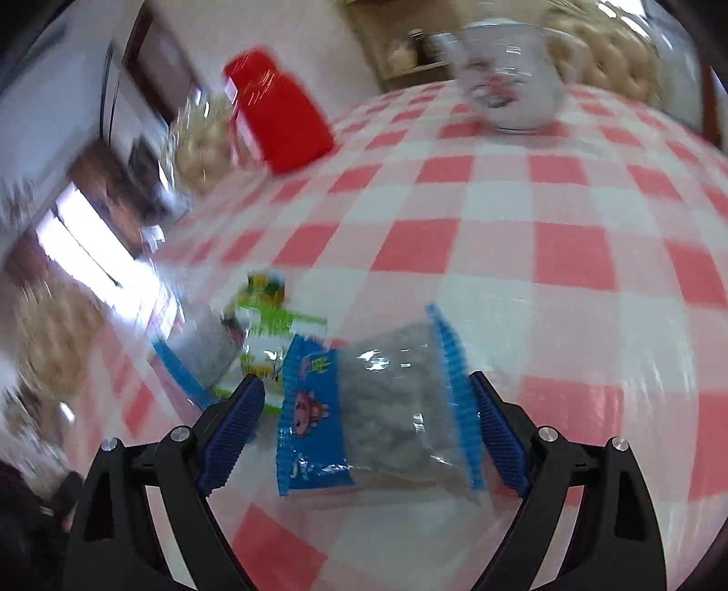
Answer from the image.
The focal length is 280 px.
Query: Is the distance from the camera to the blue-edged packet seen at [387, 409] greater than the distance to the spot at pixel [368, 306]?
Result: no
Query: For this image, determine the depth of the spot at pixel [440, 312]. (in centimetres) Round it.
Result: 15 centimetres
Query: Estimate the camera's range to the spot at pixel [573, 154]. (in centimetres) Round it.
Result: 20 centimetres
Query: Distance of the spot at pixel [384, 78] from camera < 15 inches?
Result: no
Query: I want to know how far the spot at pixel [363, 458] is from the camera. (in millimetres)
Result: 92 millimetres
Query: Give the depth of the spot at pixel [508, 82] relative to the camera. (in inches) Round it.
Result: 8 inches
